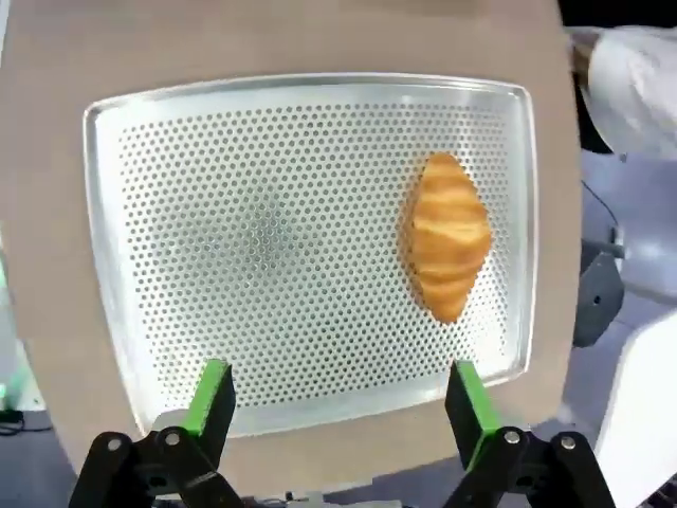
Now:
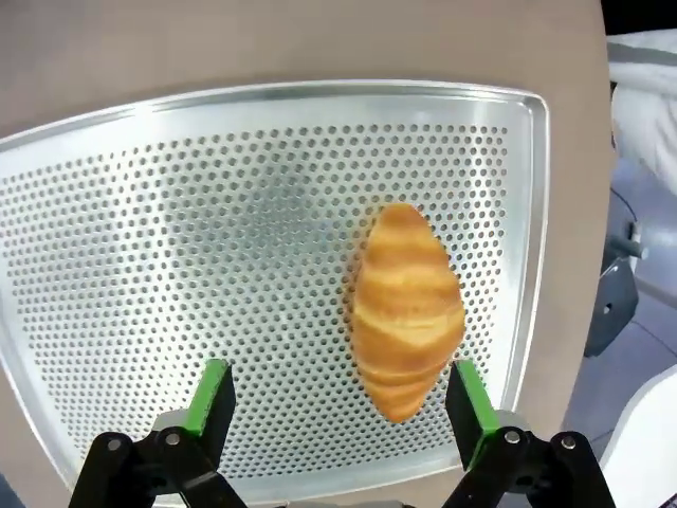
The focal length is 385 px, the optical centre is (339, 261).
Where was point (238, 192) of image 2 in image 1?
[332, 144]
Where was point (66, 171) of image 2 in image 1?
[195, 123]
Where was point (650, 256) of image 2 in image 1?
[632, 258]
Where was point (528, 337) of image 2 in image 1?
[533, 262]
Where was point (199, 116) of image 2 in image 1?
[305, 91]
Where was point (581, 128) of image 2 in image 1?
[555, 111]
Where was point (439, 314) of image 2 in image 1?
[475, 223]
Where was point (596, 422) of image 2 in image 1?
[593, 424]
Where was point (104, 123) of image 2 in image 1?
[232, 90]
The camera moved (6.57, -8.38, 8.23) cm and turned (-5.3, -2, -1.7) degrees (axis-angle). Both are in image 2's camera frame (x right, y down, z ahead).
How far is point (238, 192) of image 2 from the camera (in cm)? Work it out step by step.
Same point in image 1: (332, 144)
Lens distortion: small
With the camera's turn undone = (332, 144) rotated by (5.3, 2, 1.7) degrees = (350, 104)
Shift in x = 350 - 238 = 112 px
Pixels from centre = 350 - 339 = 11 px
Depth = (focal length * move right - pixels from centre * move ahead) / shift = (385 * 6.57 - 11 * 8.23) / 112 = (2529.45 - 90.53) / 112 = 2438.92 / 112 = 21.8 cm
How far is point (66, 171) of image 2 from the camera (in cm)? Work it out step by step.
Same point in image 1: (195, 123)
Lens distortion: too large to triangulate
Depth by eye ≈ 18.8 cm
